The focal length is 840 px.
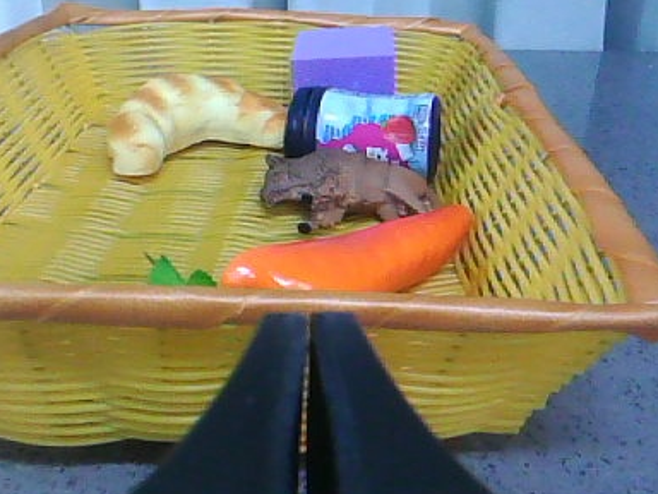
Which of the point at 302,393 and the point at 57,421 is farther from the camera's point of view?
the point at 57,421

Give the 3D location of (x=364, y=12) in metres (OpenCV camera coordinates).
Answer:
(0.030, -0.197, 0.697)

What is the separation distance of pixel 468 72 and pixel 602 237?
0.873 ft

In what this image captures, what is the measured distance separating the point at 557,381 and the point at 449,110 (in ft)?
0.916

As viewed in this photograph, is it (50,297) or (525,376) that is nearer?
(50,297)

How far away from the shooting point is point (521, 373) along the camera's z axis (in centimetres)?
23.9

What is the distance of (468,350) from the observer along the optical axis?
22.6 cm

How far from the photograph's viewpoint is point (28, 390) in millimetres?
240

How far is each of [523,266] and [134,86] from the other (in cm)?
32.6

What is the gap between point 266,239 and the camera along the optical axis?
15.66 inches

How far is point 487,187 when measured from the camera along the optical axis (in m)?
0.387

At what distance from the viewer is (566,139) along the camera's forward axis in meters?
0.339

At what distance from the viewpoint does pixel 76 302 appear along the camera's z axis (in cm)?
20.9

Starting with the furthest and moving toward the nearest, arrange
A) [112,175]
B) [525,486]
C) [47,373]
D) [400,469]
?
[112,175], [525,486], [47,373], [400,469]

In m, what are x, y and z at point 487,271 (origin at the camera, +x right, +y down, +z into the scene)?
(0.063, 0.010, 0.340)

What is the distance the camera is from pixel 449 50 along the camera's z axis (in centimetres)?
54.8

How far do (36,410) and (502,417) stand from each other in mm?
137

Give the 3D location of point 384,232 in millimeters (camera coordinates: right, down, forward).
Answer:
(22, -6, 335)

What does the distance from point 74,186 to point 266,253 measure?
0.182 metres

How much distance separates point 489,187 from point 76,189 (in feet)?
0.687

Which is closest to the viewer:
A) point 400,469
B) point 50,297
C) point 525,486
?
point 400,469

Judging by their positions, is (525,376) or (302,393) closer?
(302,393)

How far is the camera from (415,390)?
23.9cm
